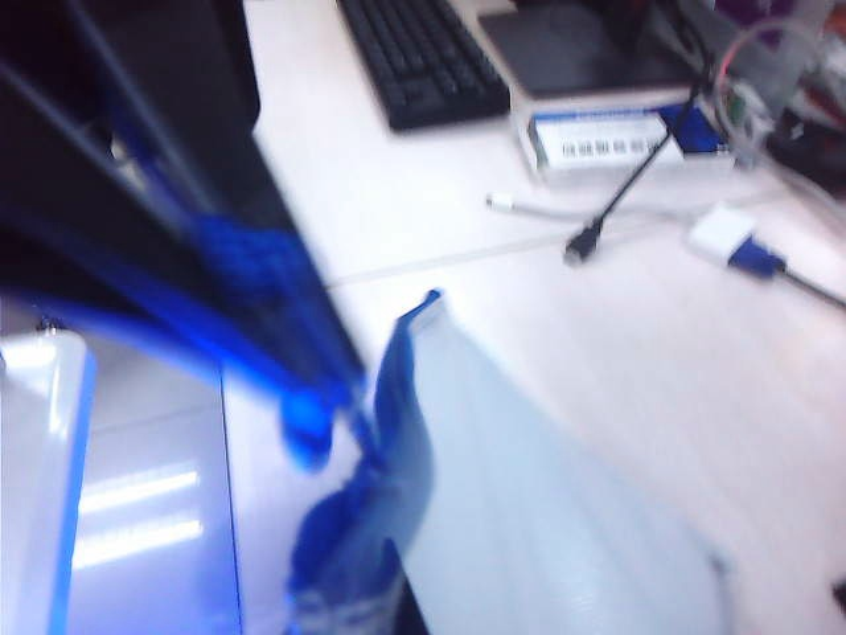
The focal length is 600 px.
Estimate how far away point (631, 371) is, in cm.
44.6
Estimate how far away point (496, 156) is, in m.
0.628
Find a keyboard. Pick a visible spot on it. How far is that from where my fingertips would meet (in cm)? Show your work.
Where the fingertips would meet: pixel (374, 549), depth ≈ 9.6 cm
Keyboard: pixel (430, 72), depth ≈ 68.6 cm
Ahead = object depth − fingertip depth = 68.6 − 9.6 = 59.0 cm
Right of the fingertips ≈ 0.9 cm
Down from the fingertips ≈ -31.4 cm
Total distance = √(ahead² + right² + down²) = √(59.0² + 0.9² + (-31.4)²) = 66.8 cm
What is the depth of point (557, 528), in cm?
36.0
